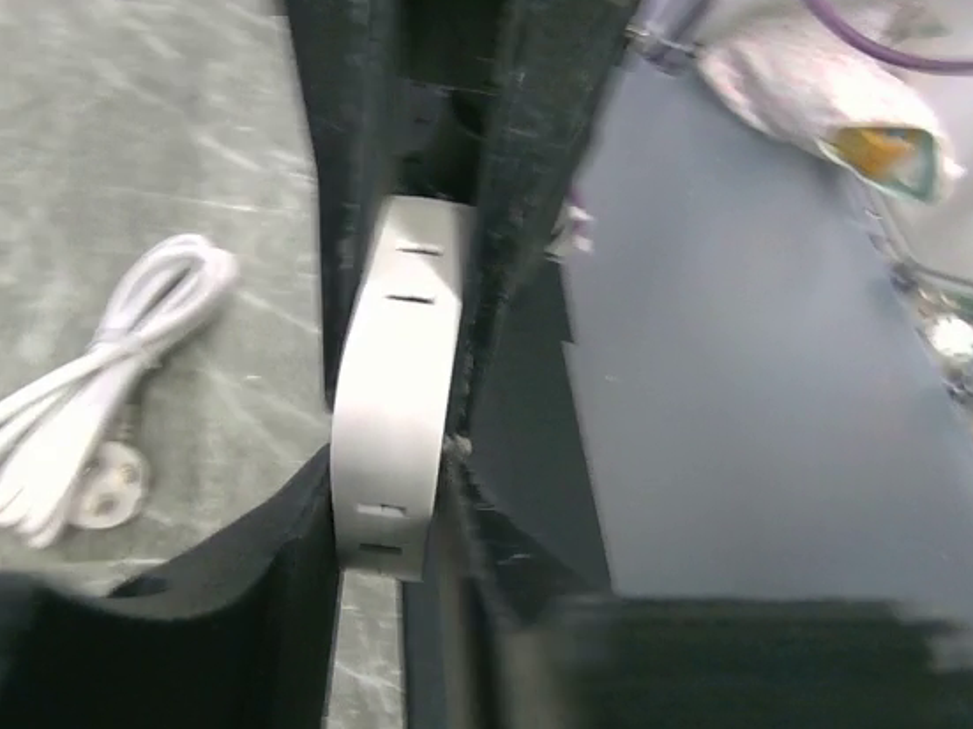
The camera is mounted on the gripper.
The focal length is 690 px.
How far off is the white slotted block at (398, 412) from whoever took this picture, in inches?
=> Close to 4 in.
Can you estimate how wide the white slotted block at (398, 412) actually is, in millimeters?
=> About 17 mm, judging by the image.
